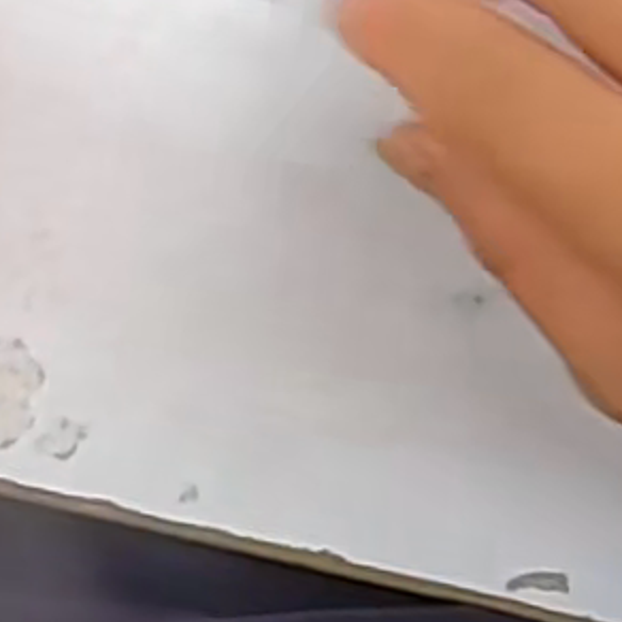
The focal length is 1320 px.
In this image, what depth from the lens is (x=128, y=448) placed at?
0.277 metres

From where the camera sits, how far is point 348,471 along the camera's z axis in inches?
11.09

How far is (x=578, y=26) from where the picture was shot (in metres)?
0.187

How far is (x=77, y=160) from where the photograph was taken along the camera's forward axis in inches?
10.35

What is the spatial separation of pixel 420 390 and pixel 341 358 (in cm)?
1.8

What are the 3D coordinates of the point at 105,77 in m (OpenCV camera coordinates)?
(-0.041, -0.047, 0.261)

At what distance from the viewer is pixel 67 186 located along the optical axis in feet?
0.864

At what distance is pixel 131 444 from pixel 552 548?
0.092m

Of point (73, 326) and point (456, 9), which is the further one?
point (73, 326)

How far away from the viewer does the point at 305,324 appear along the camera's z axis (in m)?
0.274

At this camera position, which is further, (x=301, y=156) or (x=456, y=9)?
(x=301, y=156)

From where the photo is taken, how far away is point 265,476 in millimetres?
280

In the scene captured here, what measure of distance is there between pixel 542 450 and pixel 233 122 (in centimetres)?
9.4

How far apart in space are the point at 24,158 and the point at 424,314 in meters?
0.088

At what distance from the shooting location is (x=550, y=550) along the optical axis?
0.291 metres

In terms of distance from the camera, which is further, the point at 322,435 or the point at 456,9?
the point at 322,435

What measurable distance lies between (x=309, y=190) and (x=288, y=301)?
23 millimetres

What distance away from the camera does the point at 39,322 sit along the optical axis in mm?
269

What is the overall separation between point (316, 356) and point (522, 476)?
5.1 centimetres

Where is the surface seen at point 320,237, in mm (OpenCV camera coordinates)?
(2, -15, 270)

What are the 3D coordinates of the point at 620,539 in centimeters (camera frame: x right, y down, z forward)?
(6.5, 4.8, 29.2)
